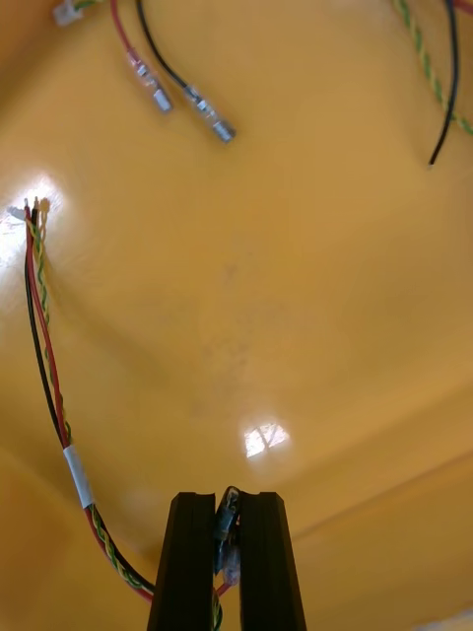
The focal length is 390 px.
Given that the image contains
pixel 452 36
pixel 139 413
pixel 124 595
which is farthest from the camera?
pixel 124 595

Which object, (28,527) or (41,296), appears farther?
(28,527)

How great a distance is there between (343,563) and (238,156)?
8.25 inches

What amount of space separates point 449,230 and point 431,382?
0.240 ft

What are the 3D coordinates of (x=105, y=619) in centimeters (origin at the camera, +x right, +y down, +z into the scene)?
(-6.7, 16.7, 21.1)

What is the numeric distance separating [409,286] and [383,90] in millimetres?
77

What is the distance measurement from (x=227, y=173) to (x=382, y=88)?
62mm

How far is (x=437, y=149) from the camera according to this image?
13.8 centimetres

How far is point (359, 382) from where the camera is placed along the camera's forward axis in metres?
0.186

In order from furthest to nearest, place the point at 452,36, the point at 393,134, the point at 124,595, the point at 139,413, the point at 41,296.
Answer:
the point at 124,595 → the point at 139,413 → the point at 41,296 → the point at 393,134 → the point at 452,36

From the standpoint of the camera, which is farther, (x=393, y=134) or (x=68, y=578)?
(x=68, y=578)

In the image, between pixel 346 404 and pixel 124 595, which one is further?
pixel 124 595

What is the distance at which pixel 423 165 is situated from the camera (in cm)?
14.6

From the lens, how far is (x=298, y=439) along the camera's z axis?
0.202 m

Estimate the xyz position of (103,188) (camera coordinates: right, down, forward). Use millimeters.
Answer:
(-49, -50, 153)

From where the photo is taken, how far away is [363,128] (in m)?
0.141

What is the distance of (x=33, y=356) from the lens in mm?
187

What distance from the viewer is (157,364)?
0.186 metres

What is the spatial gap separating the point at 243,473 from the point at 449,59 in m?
0.204

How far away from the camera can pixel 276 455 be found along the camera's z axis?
208 mm

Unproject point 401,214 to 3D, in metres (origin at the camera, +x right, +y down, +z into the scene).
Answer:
(0.069, -0.040, 0.153)

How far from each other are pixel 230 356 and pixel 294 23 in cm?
13.1

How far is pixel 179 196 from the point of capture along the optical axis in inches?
6.05
